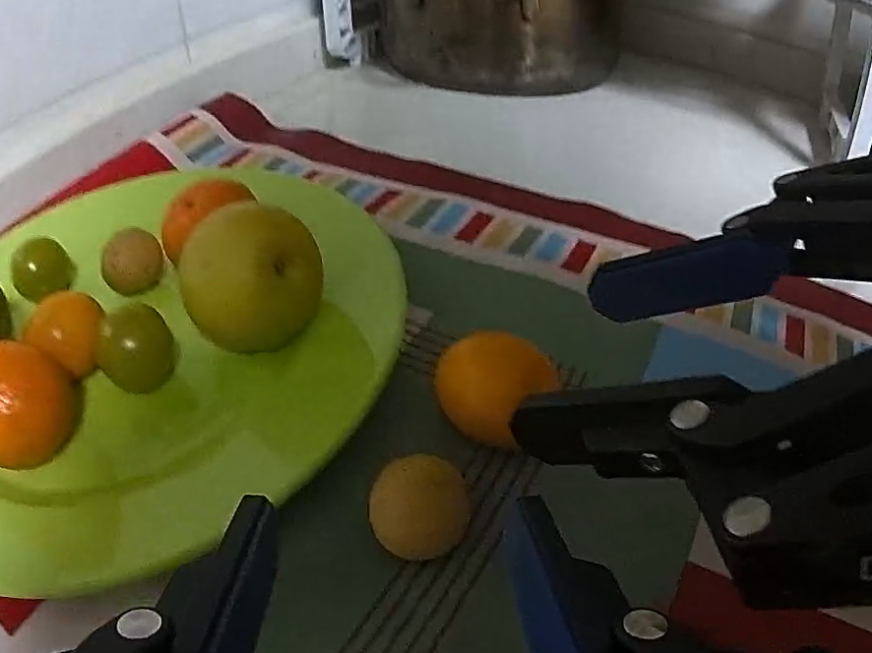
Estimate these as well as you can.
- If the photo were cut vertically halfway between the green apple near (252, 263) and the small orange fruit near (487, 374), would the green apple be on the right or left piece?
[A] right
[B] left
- B
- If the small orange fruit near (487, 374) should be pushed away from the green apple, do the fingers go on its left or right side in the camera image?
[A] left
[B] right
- A
